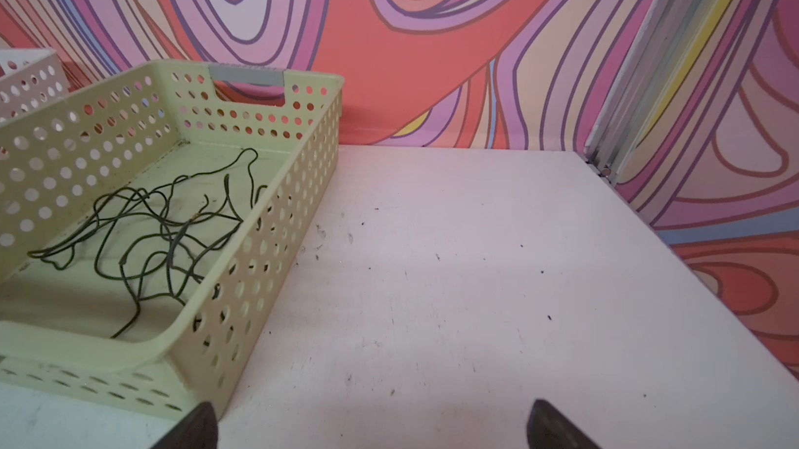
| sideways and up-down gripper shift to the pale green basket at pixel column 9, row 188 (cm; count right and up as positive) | -24.8, +0.9 |
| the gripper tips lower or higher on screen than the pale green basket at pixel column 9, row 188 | lower |
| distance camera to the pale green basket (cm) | 23.0 |
